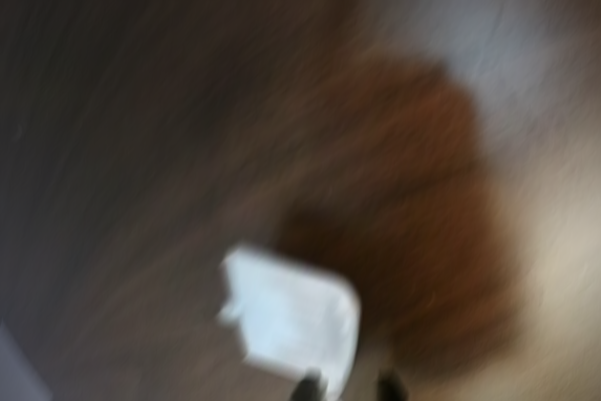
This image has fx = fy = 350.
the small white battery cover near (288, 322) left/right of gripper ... left
